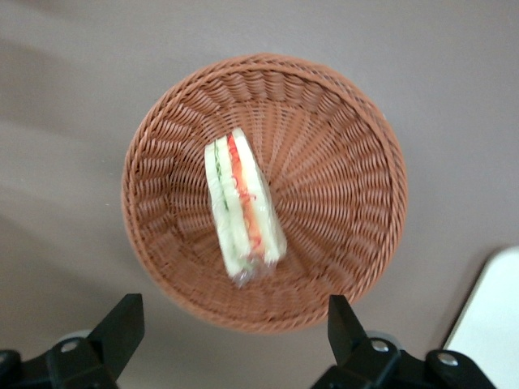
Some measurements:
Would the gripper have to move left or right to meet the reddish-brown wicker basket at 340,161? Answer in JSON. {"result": "right"}
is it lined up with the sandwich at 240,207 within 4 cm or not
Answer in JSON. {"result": true}
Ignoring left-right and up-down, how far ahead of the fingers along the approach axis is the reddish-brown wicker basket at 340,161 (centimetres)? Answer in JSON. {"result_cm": 20.3}
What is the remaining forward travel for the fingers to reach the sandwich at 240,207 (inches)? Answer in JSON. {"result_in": 4.9}
